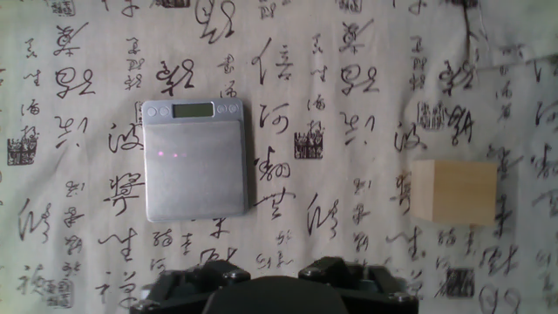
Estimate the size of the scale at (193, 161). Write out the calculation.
Physical size ≈ 12.3 cm
Edge pixels: (193, 99), (197, 218)
Apparent size = sqrt((197 - 193)^2 + (218 - 99)^2) = 119 px
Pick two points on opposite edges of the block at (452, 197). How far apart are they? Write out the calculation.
Physical size ≈ 5.9 cm
Edge pixels: (451, 224), (454, 161)
Apparent size = sqrt((454 - 451)^2 + (224 - 161)^2) = 63 px
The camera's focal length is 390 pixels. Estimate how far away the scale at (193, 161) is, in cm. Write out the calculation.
Distance from the camera = focal length * physical size / apparent size = 390 * 12.3 / 119 = 40.3 cm
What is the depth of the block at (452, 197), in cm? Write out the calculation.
Distance from the camera = focal length * physical size / apparent size = 390 * 5.9 / 63 = 36.5 cm
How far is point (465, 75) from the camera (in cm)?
42.6
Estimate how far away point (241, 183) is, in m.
0.405
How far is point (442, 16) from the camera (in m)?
0.422
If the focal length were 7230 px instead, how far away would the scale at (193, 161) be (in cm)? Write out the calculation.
Distance from the camera = focal length * physical size / apparent size = 7230 * 12.3 / 119 = 747.3 cm
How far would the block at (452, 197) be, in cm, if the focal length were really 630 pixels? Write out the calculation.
Distance from the camera = focal length * physical size / apparent size = 630 * 5.9 / 63 = 59.0 cm
